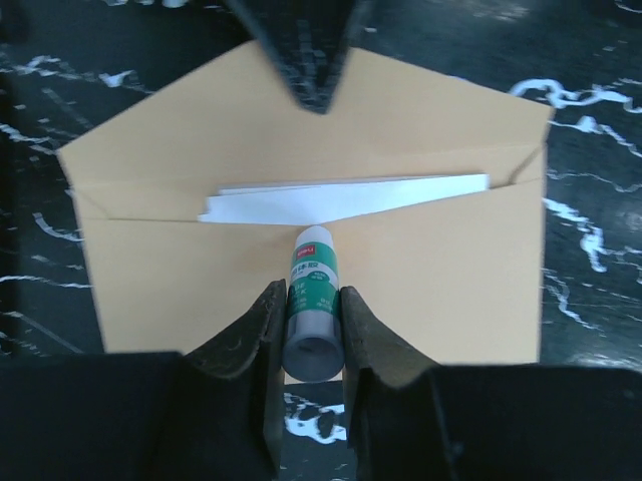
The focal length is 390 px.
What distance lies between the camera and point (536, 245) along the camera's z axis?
0.187 m

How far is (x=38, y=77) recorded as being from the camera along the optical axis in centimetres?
17.4

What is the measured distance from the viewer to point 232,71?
17.3cm

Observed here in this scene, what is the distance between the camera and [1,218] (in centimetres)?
18.6

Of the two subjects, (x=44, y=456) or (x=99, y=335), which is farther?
(x=99, y=335)

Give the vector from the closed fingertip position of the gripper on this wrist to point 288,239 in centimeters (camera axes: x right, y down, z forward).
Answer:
(-1.4, -2.1, 3.8)

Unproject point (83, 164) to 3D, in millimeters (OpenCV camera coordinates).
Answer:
(-111, -37, 180)

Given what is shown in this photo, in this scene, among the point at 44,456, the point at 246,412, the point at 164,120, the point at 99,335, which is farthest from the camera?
the point at 99,335

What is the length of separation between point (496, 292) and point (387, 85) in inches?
4.39

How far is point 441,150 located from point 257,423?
14.9 cm

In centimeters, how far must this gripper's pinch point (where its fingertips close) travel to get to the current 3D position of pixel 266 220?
5.3

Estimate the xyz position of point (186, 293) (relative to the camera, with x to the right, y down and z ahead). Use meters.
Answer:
(-0.067, 0.024, 0.193)

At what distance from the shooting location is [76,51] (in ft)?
0.562

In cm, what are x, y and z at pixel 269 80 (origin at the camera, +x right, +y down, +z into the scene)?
(-2.4, -7.3, 17.4)

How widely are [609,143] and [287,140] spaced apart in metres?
0.150

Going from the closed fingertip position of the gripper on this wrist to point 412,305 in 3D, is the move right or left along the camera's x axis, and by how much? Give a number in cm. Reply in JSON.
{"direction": "right", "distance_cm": 4.7}

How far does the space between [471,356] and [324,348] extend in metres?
0.116

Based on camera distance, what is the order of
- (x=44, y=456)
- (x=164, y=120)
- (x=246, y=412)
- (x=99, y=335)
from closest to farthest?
(x=44, y=456), (x=246, y=412), (x=164, y=120), (x=99, y=335)

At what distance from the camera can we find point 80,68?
0.173m

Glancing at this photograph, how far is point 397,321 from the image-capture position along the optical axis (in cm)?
19.5

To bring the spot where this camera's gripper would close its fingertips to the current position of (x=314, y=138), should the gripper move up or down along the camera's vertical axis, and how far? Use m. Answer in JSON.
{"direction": "up", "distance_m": 0.067}

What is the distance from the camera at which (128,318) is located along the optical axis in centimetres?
19.5

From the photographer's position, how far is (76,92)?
6.88 inches

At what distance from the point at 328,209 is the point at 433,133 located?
5.9cm

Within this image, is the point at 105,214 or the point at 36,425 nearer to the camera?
the point at 36,425

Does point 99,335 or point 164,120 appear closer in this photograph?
point 164,120

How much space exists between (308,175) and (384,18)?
7.6cm
